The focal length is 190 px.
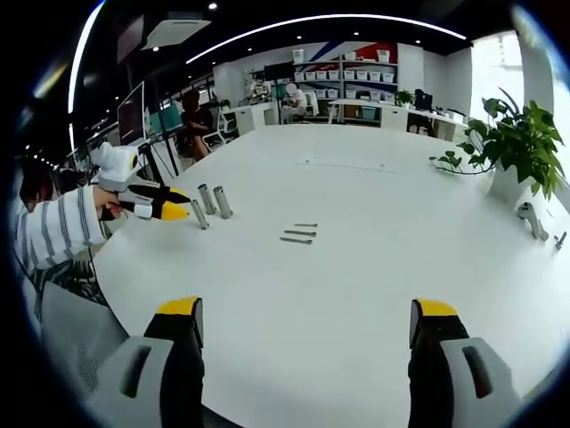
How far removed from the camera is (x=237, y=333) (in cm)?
18.5

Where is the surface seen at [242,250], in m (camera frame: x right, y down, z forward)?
(-0.088, 0.051, 0.292)

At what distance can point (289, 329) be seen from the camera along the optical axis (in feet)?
0.615

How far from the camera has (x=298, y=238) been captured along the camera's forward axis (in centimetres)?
30.1

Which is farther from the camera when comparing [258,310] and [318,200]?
[318,200]

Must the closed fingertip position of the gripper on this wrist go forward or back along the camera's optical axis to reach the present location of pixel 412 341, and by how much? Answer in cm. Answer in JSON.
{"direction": "back", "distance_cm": 5.3}

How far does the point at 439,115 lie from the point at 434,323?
3.702 metres

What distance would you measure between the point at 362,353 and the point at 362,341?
15mm

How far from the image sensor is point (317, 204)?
370 millimetres

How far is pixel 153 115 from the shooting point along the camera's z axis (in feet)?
4.046

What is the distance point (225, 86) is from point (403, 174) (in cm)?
627.2

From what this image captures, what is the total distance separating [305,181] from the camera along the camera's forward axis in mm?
448

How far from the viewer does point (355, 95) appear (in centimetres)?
395.0

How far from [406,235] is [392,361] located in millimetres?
204

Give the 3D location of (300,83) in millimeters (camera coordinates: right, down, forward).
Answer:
(83, -3726, 4248)

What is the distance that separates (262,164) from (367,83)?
484.8 centimetres

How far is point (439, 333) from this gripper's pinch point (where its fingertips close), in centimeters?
9.3

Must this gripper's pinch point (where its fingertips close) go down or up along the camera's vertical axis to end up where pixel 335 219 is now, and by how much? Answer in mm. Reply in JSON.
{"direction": "up", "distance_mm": 59}

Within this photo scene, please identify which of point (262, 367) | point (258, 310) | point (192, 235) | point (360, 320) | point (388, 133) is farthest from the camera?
point (388, 133)

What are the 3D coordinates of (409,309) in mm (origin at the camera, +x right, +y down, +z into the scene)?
(137, 112, 183)

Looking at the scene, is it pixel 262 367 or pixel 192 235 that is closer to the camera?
pixel 262 367

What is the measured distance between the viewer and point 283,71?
2959mm

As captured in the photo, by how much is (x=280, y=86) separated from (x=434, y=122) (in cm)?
327.1

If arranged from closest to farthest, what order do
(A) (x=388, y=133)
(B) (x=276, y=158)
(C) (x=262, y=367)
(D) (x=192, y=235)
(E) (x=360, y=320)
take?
1. (C) (x=262, y=367)
2. (E) (x=360, y=320)
3. (D) (x=192, y=235)
4. (B) (x=276, y=158)
5. (A) (x=388, y=133)

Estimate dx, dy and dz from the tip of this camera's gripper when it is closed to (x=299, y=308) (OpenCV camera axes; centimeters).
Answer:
(-0.1, 4.6, 8.2)

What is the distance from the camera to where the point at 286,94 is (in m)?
3.492

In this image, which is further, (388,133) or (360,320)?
(388,133)
